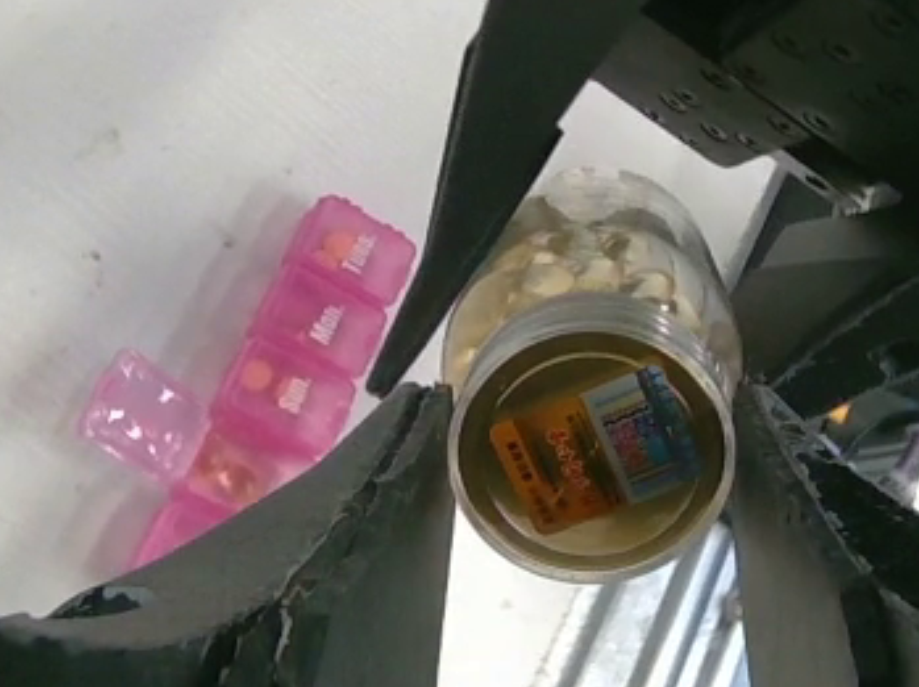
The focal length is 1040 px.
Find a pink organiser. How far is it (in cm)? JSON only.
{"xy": [341, 243], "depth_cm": 35.3}
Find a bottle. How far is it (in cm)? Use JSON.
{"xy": [591, 348], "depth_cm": 13.9}
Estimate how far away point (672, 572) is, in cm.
43.6
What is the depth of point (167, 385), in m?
0.299
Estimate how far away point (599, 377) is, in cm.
13.9
